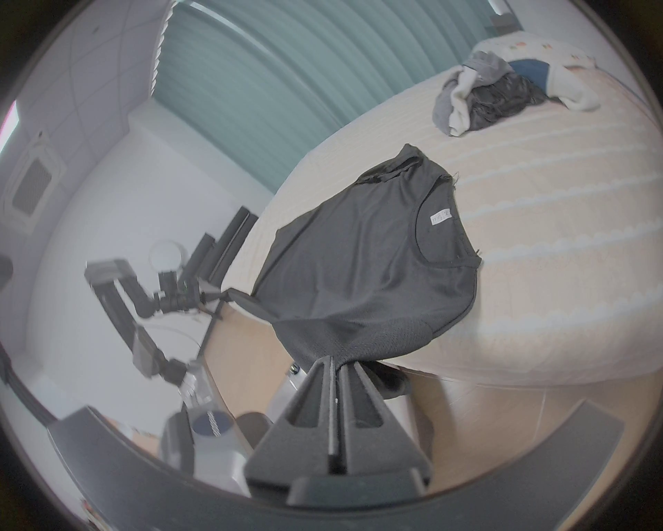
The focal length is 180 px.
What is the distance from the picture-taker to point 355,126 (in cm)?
96.3

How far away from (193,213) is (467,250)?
288.4 centimetres

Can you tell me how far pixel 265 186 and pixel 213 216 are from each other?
36.94 inches

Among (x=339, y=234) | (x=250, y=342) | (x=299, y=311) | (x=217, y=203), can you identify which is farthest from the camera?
(x=217, y=203)

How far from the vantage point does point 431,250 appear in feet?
0.729

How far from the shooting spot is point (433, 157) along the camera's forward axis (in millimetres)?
314

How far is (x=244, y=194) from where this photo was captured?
2.458 m

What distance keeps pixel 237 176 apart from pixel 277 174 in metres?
0.645

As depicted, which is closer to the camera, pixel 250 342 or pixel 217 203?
pixel 250 342

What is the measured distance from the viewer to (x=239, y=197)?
2.415 meters

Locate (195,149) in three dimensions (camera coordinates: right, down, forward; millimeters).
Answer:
(-1927, -1647, 1884)

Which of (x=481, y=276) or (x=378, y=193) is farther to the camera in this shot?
(x=378, y=193)

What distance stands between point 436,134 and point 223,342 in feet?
7.849

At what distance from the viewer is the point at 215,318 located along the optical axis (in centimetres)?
222.3

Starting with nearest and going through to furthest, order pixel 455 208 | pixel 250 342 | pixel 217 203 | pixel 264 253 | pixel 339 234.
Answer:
pixel 455 208
pixel 339 234
pixel 264 253
pixel 250 342
pixel 217 203

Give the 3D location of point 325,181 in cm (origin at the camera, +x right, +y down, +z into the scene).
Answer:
(-2.1, -33.4, 67.5)

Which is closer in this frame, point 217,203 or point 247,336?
point 247,336

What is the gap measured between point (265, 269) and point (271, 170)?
2294 millimetres

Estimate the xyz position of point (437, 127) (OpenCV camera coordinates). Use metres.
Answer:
(0.284, -0.366, 0.360)

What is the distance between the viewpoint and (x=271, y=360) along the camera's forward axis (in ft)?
3.515

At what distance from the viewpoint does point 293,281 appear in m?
0.431

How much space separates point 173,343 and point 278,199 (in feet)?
8.293

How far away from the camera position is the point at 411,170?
33.1cm
